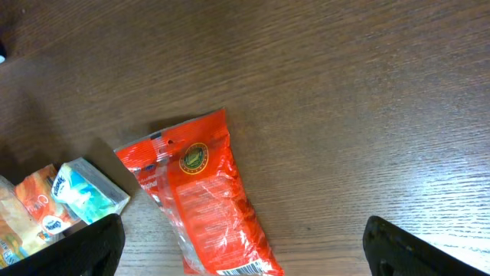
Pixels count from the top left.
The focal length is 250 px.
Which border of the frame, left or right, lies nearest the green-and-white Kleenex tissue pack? left
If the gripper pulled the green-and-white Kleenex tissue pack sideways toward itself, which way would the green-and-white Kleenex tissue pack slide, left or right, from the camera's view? right
